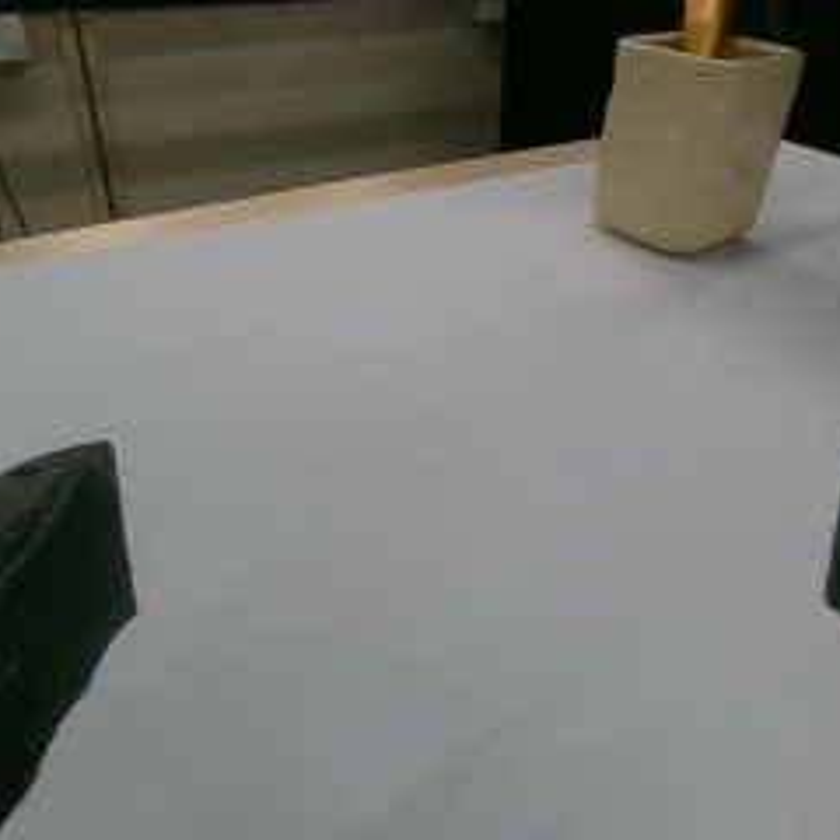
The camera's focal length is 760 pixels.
- Estimate the cup located at (691, 134)'s real width, not how big it looks in the image. Tell me briefly.
- The span of the cup located at (691, 134) from edge to edge is 9.6 cm.
- From this vantage point, how far off is the cup located at (691, 134)? Tell me briefly.
- The range from the camera to the cup located at (691, 134) is 40.6 cm.
